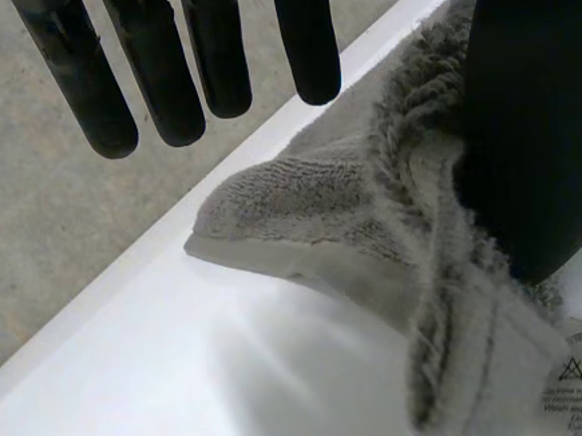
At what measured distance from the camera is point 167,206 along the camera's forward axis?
64.0 cm

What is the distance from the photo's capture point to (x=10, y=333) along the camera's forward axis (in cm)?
59.7

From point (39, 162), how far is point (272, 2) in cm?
33.9

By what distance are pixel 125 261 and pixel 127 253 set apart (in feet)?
0.061

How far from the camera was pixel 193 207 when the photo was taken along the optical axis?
58.0cm

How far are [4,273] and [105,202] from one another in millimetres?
133

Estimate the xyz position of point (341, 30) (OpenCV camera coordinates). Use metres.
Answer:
(0.067, -0.250, 0.690)

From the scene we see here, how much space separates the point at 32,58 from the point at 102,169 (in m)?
0.141

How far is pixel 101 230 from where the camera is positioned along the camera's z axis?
0.617m

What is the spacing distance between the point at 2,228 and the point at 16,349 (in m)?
0.141

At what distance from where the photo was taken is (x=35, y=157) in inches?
22.94

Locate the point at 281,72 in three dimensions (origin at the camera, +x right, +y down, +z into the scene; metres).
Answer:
(-0.012, -0.186, 0.668)

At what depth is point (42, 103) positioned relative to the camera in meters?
0.578

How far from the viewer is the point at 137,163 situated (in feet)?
2.040

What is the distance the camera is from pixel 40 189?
58.9cm

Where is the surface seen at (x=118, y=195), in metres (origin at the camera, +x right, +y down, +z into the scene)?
(-0.204, -0.026, 0.619)

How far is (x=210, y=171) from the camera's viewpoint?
65.2 centimetres

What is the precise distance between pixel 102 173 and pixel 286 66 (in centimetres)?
26.4
